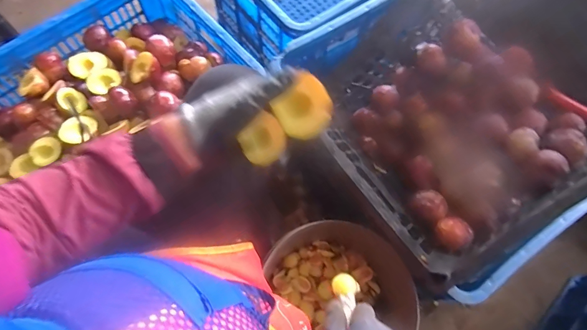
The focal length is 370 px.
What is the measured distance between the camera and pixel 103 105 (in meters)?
0.649

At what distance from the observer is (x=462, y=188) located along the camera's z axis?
607 millimetres

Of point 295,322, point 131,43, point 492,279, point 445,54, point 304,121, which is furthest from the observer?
point 131,43

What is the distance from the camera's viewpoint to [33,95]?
2.150 ft

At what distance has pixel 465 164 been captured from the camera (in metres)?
0.610

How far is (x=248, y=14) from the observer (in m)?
0.879

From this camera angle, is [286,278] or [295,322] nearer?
[295,322]

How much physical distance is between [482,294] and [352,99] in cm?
38.1

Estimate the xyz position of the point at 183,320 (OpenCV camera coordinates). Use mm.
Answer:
(-76, 108, 260)

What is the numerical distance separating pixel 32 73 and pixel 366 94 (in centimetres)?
59.6

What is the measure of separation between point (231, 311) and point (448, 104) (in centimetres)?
53.4

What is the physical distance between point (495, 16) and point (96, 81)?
74.2 centimetres

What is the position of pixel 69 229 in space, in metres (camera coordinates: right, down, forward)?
(-0.206, 0.059, 0.345)

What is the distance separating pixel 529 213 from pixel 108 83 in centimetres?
75.4

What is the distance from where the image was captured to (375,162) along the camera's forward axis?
27.14 inches

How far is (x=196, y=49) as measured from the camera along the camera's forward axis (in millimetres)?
761

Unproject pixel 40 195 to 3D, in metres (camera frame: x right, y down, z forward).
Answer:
(-0.227, 0.028, 0.337)

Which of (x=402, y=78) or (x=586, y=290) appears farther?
(x=586, y=290)

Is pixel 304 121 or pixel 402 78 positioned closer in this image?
pixel 304 121

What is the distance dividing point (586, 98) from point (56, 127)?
0.902m

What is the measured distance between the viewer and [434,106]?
26.35 inches

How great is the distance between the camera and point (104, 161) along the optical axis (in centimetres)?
34.7

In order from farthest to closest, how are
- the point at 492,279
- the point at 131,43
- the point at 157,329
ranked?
the point at 131,43 → the point at 492,279 → the point at 157,329
